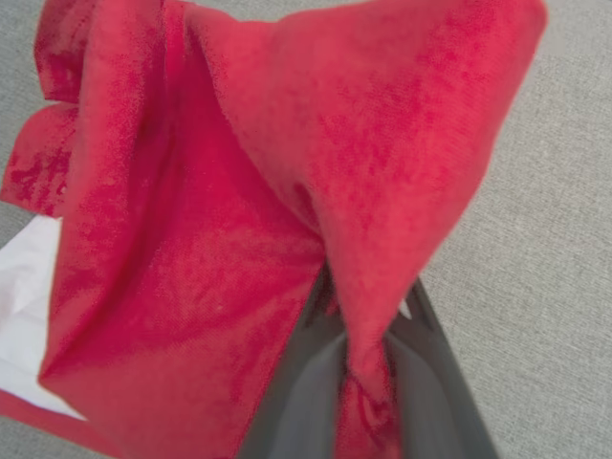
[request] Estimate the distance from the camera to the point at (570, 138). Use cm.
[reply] 26.2 centimetres
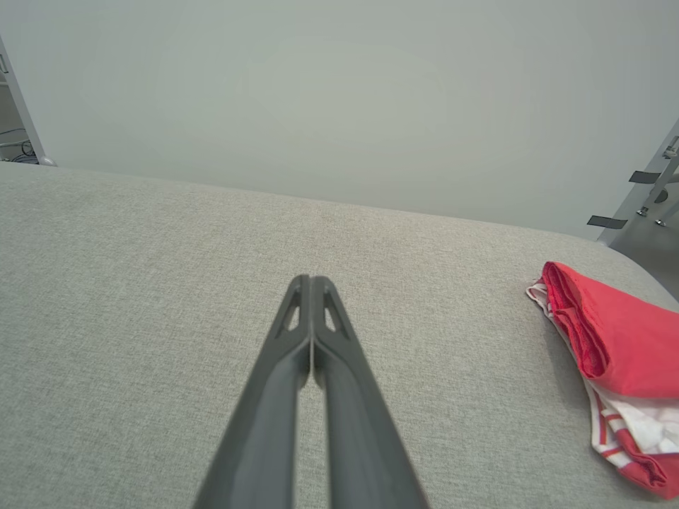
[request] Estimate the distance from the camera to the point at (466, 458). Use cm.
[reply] 21.9 centimetres
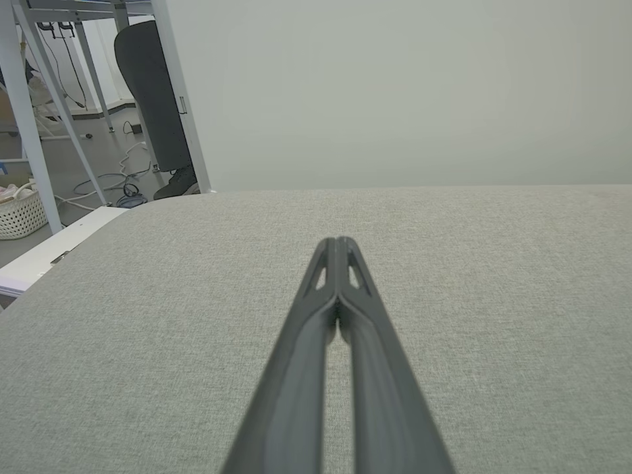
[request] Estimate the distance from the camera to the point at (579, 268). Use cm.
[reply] 28.6 centimetres
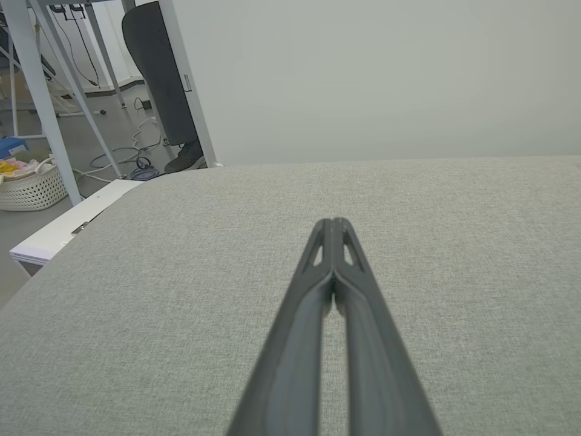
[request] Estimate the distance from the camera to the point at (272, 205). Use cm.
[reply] 36.9 centimetres
